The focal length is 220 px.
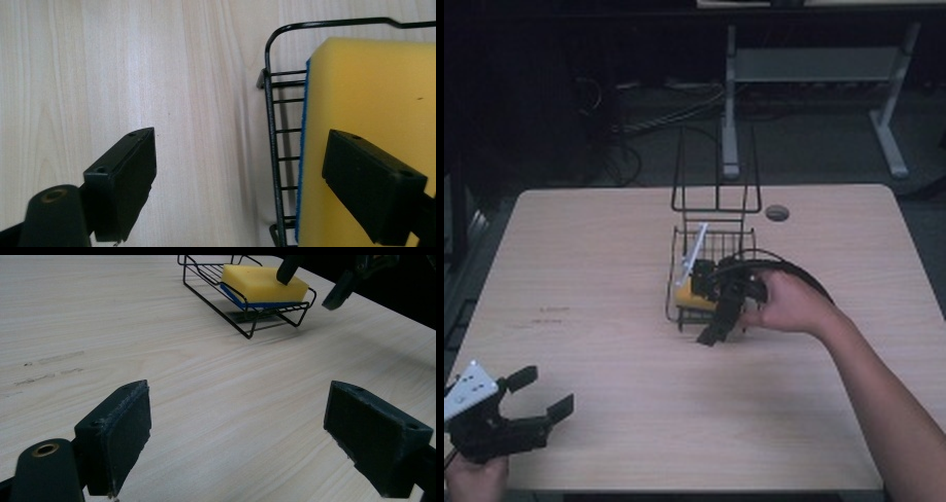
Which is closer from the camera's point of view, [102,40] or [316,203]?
[316,203]

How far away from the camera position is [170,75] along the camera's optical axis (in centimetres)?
17.7

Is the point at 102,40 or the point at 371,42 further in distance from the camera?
the point at 102,40

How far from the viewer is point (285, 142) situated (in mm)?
170

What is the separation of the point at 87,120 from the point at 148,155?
129 millimetres

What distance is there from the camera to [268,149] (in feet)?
0.559

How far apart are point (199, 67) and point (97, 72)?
8.4 centimetres

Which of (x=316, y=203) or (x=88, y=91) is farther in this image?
(x=88, y=91)

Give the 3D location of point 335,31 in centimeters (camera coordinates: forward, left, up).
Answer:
(17.3, -9.2, 7.1)

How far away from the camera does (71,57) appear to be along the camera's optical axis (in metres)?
0.181

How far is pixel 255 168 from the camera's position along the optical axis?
0.559 feet

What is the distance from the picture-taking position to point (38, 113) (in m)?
0.180

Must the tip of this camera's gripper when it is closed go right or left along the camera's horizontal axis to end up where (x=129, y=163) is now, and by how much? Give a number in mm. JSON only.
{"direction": "left", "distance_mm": 34}

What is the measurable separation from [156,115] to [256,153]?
83 millimetres

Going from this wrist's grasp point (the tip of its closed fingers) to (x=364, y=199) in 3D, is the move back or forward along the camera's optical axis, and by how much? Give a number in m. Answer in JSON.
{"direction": "back", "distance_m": 0.042}

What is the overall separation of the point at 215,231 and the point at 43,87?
179 mm

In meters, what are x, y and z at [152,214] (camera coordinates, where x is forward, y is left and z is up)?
(0.172, 0.050, -0.070)

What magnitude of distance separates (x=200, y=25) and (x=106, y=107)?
0.328 feet

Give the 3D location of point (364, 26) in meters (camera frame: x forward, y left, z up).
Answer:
(0.172, -0.114, 0.075)

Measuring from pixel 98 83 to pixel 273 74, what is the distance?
5.40 inches

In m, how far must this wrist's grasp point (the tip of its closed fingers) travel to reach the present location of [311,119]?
0.041

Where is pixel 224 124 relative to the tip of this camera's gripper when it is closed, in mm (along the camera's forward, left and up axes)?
(61, 4, 5)

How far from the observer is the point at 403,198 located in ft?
0.197

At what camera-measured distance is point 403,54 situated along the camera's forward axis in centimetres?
10.3

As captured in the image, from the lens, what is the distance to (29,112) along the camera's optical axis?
0.180m
